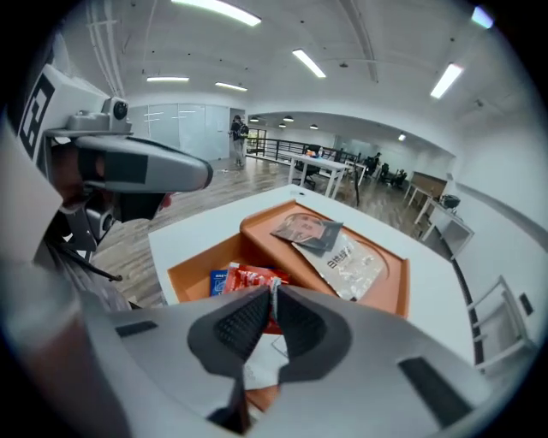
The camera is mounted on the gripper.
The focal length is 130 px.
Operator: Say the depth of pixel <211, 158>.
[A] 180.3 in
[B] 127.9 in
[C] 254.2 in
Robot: A
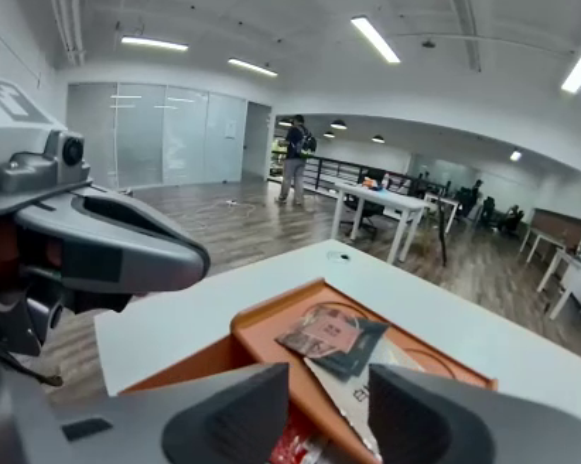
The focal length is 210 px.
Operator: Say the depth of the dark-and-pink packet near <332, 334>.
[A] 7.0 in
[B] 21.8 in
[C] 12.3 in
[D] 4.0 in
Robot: A
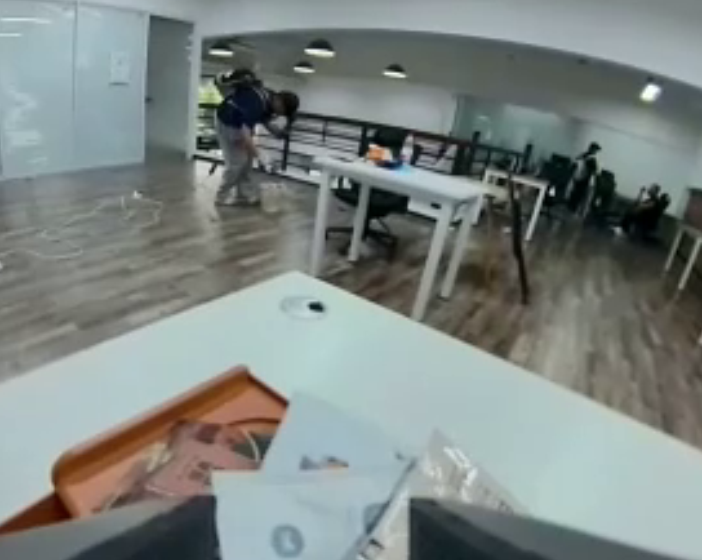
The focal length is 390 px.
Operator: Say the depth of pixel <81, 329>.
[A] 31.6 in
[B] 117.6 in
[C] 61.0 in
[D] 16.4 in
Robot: C
